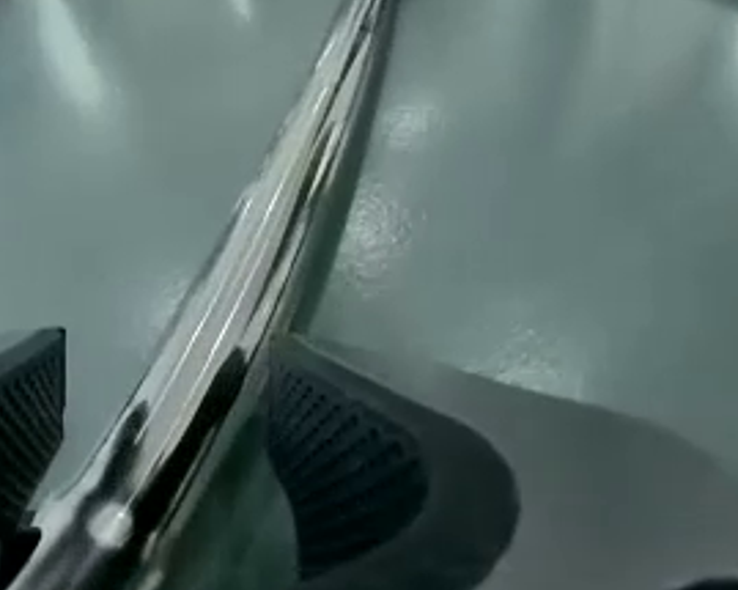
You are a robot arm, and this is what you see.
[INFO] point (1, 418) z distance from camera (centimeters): 6
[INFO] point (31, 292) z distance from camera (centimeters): 16
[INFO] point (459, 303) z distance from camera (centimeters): 18
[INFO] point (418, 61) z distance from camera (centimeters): 26
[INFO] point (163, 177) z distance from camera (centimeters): 21
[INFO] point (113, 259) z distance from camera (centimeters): 18
